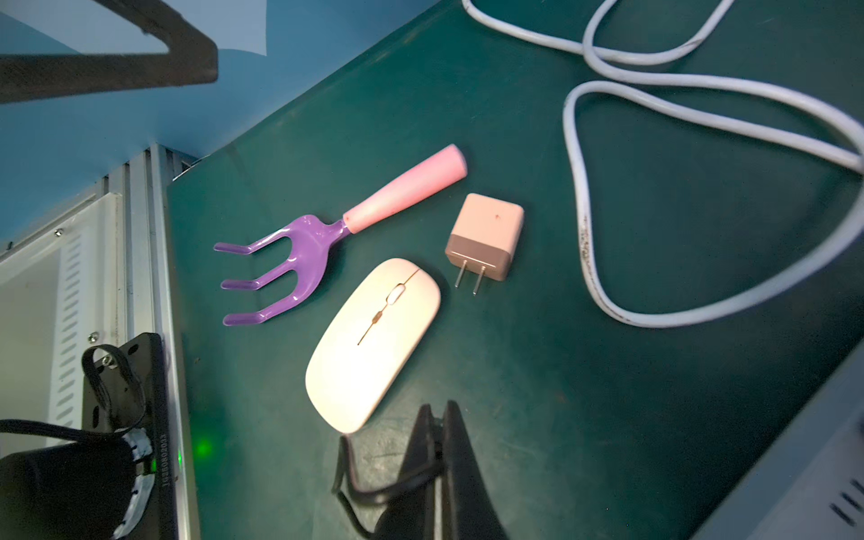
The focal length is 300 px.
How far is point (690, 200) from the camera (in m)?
0.20
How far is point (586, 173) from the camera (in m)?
0.22
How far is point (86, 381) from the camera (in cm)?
25.1
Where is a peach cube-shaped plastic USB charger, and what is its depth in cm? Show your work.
Pixel: (484, 237)
Edges: (450, 234), (513, 255)
Span in the image = √((513 − 450)² + (255 − 234)²) = 66 px
True span ≈ 4.3 cm
Distance from the camera = focal length × true span ÷ span in the image = 300 × 4.3 ÷ 66 = 19.5 cm
